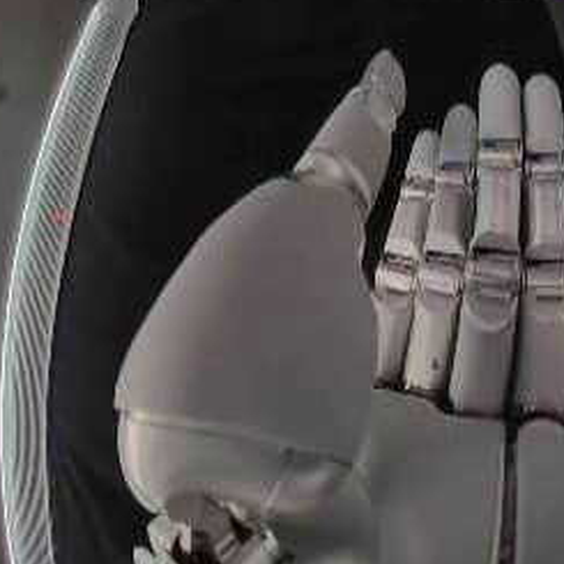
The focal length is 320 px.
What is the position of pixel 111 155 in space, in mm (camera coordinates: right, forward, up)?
(-695, 1118, 368)

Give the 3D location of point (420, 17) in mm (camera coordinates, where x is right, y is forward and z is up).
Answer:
(356, 640, 559)

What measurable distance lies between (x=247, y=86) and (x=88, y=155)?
32.81 inches

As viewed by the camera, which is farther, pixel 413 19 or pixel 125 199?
pixel 125 199

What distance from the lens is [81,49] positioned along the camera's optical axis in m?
1.124

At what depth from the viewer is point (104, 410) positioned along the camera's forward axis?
2.943ft

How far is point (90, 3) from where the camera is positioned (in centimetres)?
111.2

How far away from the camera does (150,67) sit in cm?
112.4

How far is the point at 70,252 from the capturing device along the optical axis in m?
1.141

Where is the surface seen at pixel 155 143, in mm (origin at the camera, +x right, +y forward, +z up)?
(-450, 998, 361)

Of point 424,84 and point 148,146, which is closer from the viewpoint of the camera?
point 424,84

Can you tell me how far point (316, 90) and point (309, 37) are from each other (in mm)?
175

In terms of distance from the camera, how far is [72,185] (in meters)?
1.149

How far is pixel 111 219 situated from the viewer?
1.035 meters

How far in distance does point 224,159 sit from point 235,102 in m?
0.156

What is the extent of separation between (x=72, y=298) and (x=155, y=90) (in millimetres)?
706

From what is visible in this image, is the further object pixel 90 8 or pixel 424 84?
pixel 90 8

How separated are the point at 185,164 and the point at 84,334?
1.988 feet

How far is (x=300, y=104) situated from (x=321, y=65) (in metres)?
0.113

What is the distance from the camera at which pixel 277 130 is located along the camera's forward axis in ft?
2.562

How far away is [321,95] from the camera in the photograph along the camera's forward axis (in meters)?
0.739
